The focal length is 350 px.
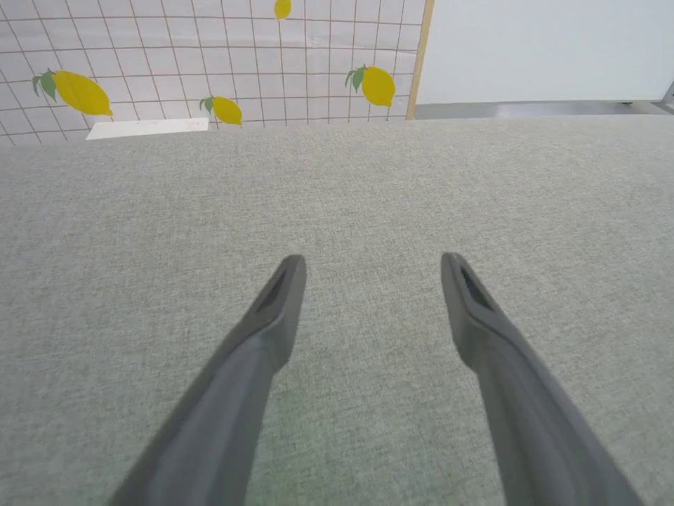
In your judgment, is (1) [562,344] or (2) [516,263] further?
(2) [516,263]

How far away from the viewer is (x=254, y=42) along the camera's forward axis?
2.142 feet

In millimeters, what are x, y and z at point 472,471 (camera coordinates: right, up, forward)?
(44, -72, 111)

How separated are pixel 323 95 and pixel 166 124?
1.088 feet

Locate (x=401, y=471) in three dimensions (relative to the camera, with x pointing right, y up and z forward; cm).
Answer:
(2.1, -7.1, 11.1)

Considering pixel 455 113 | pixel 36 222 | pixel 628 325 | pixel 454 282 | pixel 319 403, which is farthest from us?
pixel 455 113

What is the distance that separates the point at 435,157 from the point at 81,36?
2.259ft

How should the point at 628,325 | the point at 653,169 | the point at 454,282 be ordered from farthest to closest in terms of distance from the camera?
the point at 653,169 → the point at 628,325 → the point at 454,282

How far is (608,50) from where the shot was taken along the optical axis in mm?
1016

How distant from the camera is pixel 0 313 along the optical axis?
146mm

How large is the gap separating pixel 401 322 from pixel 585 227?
0.144 metres

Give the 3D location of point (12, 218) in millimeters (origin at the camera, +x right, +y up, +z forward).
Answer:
(-175, 18, 188)

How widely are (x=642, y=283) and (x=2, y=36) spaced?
910 millimetres

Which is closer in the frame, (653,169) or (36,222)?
(36,222)

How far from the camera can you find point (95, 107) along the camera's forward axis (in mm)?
680

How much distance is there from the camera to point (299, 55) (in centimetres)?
68.4

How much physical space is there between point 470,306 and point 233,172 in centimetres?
18.9

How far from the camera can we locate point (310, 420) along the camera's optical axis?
0.120 metres

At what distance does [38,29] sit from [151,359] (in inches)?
29.24

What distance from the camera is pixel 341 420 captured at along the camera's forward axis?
0.121 meters

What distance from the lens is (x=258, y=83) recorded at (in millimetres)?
710

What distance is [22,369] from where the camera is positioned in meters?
0.130

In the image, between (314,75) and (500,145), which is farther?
(314,75)
